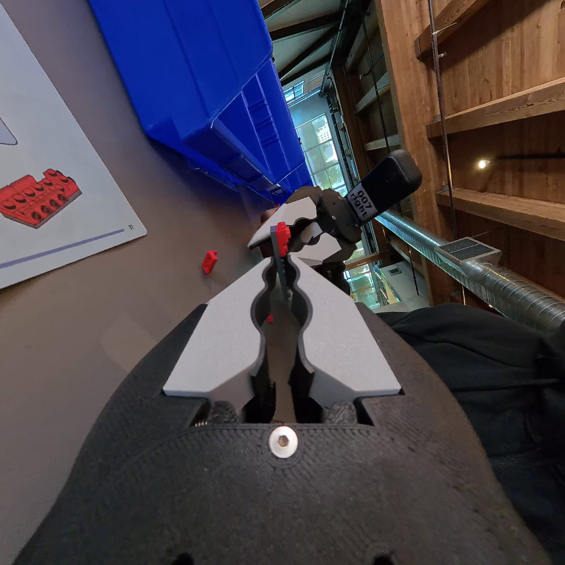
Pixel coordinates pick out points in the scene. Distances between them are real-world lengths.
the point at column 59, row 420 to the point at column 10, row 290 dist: 0.045 meters
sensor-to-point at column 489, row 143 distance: 3.343 meters
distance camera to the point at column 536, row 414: 0.257 meters
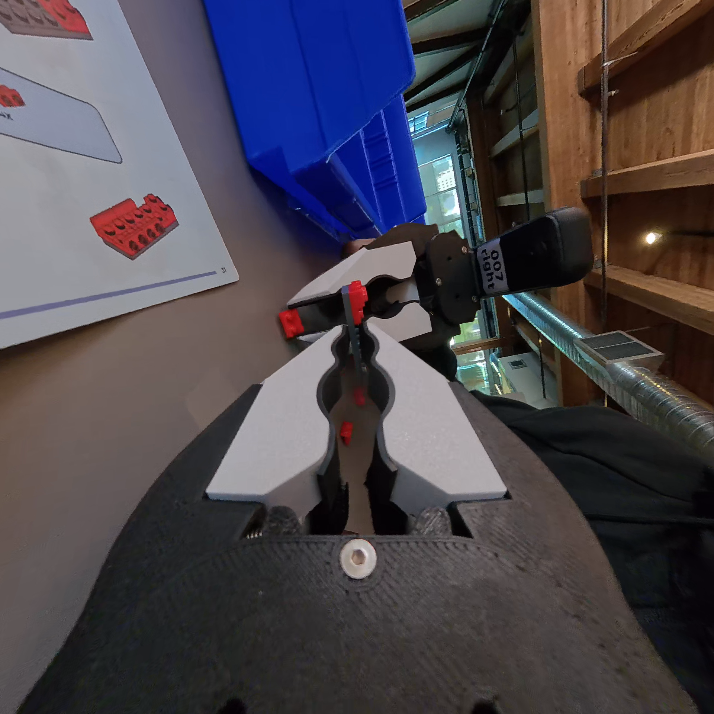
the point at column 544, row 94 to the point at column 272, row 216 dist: 5.378 meters
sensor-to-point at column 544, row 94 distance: 3.770 meters
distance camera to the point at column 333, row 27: 0.148 meters
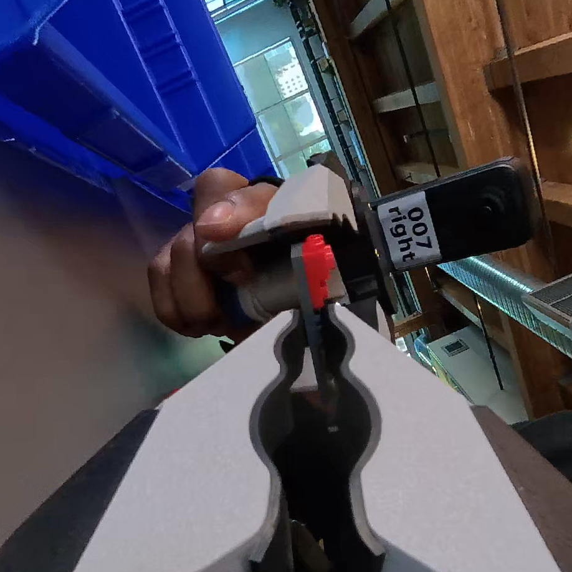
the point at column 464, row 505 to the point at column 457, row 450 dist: 0.012 meters
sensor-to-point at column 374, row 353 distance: 0.108 meters
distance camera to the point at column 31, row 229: 0.218 meters
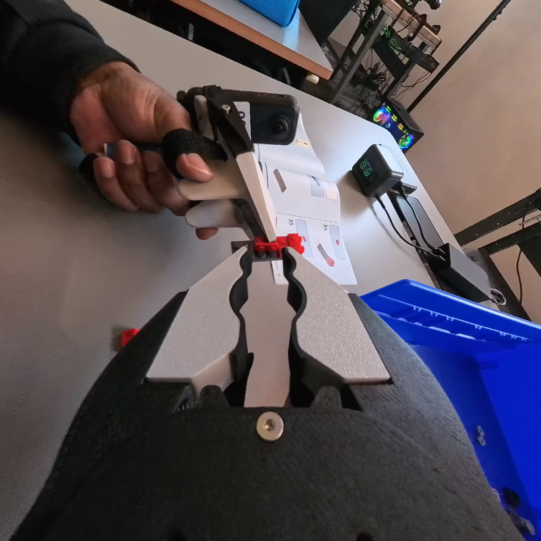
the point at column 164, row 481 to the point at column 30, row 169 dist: 0.281 meters
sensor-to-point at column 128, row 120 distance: 0.178 meters
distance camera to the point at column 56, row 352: 0.155 meters
